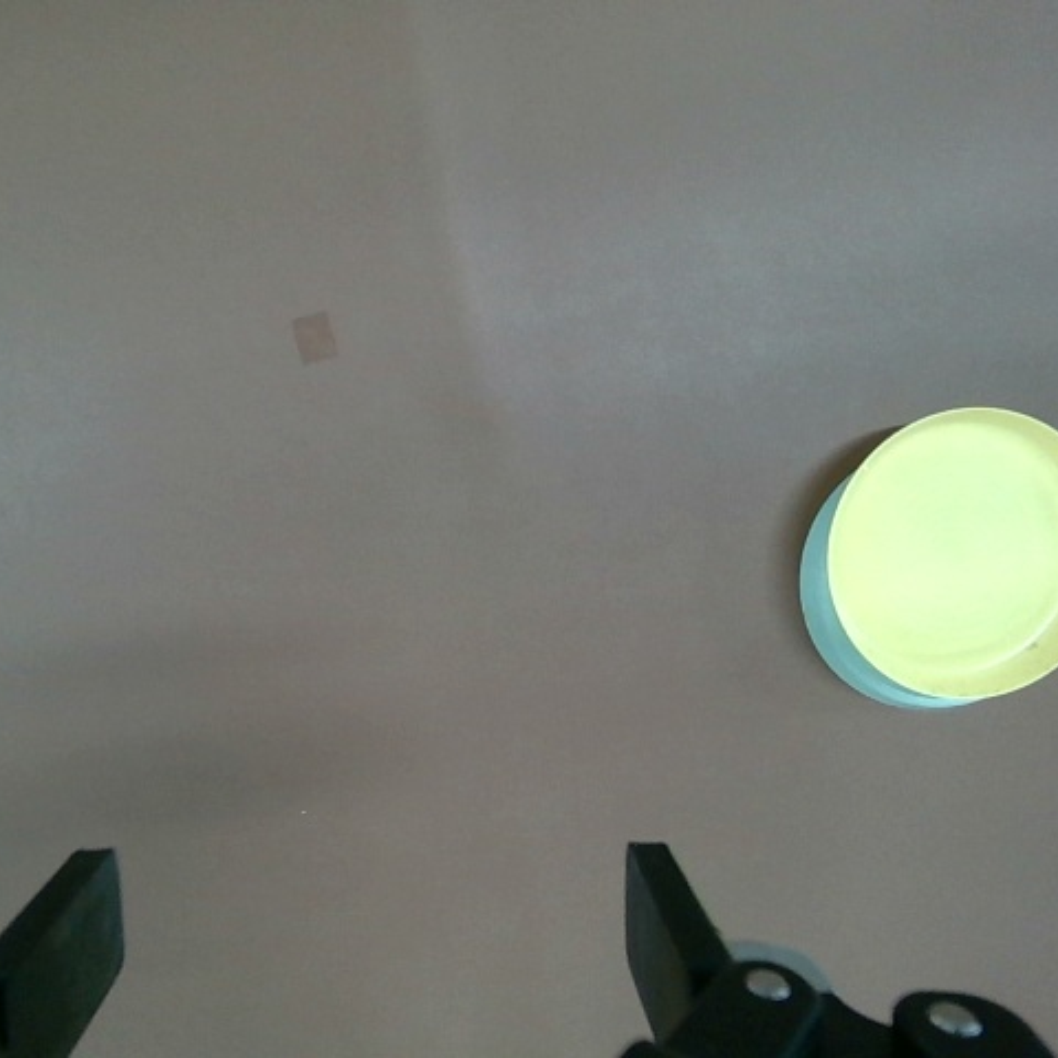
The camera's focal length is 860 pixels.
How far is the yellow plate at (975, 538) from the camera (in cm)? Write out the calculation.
Actual size ≈ 18.7 cm
Edges: (973, 408), (973, 697)
Size in the image = 697 − 408 = 289 px
Depth = focal length × actual size / size in the image = 860 × 18.7 / 289 = 55.6 cm
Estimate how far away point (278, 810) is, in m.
0.584
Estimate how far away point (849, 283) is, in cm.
55.3
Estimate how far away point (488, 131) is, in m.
0.544
